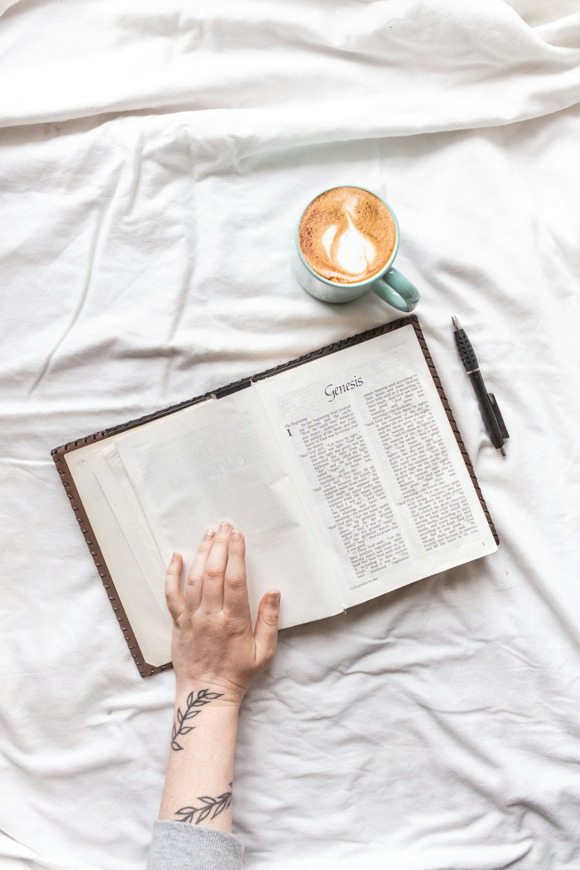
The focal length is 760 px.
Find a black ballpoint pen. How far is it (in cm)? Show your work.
Position in the image: (481, 391)
Edges: (453, 318), (503, 455)
Span in the image = √((503 − 453)² + (455 − 318)²) = 146 px
True span ≈ 14.1 cm
Depth = focal length × true span ÷ span in the image = 760 × 14.1 ÷ 146 = 73.4 cm
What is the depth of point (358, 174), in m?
0.742
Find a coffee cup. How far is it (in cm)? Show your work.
Position in the image: (350, 249)
Edges: (311, 199), (400, 311)
Span in the image = √((400 − 311)² + (311 − 199)²) = 143 px
True span ≈ 12.6 cm
Depth = focal length × true span ÷ span in the image = 760 × 12.6 ÷ 143 = 67.0 cm
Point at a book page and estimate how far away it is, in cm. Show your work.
Position in the image: (376, 466)
Edges: (331, 354), (423, 576)
Span in the image = √((423 − 331)² + (576 − 354)²) = 240 px
True span ≈ 22.8 cm
Depth = focal length × true span ÷ span in the image = 760 × 22.8 ÷ 240 = 72.2 cm
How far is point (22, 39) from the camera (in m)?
0.724
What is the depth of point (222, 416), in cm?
71.5
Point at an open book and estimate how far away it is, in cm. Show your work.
Position in the image: (286, 484)
Edges: (84, 532), (463, 449)
Span in the image = √((463 − 84)² + (532 − 449)²) = 388 px
True span ≈ 36.8 cm
Depth = focal length × true span ÷ span in the image = 760 × 36.8 ÷ 388 = 72.1 cm
